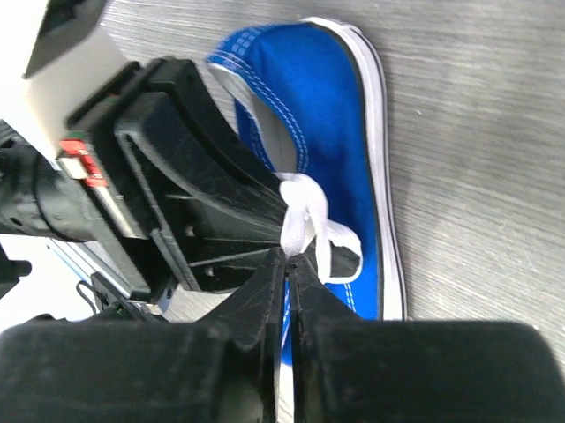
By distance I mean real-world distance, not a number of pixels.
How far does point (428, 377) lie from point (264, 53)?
6.04 inches

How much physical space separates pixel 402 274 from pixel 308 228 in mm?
81

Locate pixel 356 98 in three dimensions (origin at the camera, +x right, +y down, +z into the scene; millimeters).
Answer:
(33, -51, 172)

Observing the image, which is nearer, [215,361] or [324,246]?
[215,361]

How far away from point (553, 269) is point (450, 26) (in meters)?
0.116

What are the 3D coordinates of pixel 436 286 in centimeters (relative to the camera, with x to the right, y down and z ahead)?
(8.4, 4.1, 20.5)

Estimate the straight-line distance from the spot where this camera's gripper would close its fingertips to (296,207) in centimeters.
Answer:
2.1

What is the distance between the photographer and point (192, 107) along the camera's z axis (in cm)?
15.4

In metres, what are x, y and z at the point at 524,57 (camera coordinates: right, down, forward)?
(0.097, -0.061, 0.148)

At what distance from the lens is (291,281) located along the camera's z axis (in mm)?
110

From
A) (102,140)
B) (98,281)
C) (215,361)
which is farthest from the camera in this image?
(98,281)

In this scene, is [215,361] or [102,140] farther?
[102,140]

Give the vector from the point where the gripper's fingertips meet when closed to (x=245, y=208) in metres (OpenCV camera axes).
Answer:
(-0.017, -0.019, 0.010)

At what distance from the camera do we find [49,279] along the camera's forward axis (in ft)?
2.486

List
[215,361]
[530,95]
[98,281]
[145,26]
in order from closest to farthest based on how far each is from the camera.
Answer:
[215,361] → [530,95] → [145,26] → [98,281]

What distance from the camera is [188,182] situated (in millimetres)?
144

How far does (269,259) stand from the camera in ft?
0.414

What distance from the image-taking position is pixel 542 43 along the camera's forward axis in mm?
142

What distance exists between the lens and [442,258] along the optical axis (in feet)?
0.648

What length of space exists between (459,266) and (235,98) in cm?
14.0

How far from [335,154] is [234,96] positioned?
5.4 centimetres

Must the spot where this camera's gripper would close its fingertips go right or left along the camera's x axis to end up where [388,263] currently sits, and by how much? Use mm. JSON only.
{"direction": "right", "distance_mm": 54}

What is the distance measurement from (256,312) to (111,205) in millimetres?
88

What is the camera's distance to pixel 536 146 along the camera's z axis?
6.06 inches

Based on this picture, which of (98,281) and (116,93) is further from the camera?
(98,281)

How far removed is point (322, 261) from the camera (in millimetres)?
164

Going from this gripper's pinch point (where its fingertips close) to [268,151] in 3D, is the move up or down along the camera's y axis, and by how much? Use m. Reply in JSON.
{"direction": "up", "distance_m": 0.048}
